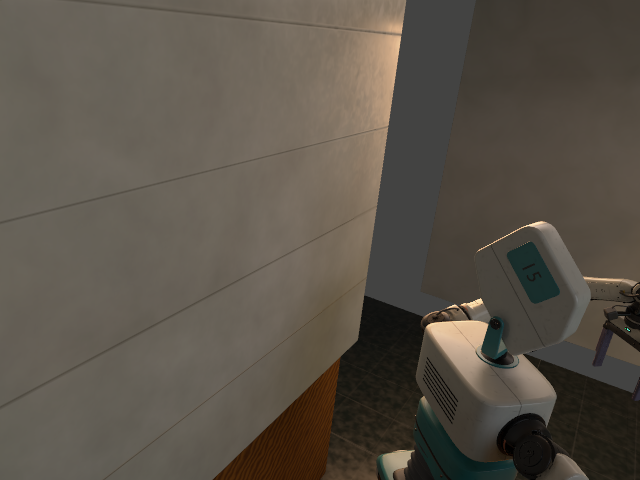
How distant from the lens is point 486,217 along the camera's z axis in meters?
3.848

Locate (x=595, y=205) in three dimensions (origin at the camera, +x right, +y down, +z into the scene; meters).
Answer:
(1.875, -0.235, 3.434)

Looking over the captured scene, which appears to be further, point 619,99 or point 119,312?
point 619,99

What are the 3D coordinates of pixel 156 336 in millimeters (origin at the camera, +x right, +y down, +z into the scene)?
(-342, 202, 1056)

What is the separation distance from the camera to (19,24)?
66.3 centimetres

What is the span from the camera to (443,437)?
1252 millimetres

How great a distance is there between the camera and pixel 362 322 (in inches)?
149.02

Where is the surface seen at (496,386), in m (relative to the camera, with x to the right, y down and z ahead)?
(0.388, 0.322, 1.110)

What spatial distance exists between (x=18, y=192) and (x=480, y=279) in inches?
36.89

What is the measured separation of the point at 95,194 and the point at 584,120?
334.3 centimetres

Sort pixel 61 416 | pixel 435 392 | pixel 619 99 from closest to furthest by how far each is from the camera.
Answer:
pixel 61 416 → pixel 435 392 → pixel 619 99

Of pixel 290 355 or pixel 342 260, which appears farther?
pixel 342 260

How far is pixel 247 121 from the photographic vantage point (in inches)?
43.90

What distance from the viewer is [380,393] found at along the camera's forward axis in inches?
120.24

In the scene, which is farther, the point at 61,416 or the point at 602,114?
the point at 602,114

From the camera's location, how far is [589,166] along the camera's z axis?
3.385m

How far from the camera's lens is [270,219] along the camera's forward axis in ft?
4.272

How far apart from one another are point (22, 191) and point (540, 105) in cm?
343.1

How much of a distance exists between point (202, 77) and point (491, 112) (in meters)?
3.080

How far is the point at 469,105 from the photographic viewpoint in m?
3.679

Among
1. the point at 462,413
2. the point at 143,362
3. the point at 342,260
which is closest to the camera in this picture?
the point at 143,362

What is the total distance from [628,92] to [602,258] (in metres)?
1.108

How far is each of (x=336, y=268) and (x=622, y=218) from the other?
2.565 metres
